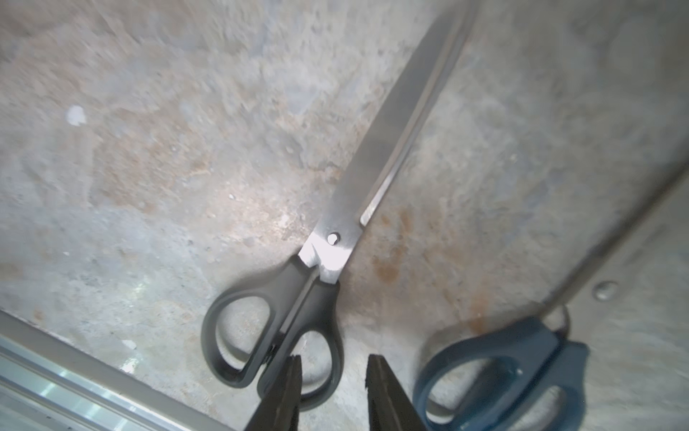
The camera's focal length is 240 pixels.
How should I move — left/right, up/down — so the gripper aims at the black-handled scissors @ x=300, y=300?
17 mm left and 13 mm up.
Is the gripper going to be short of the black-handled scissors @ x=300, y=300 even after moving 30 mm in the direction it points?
No.
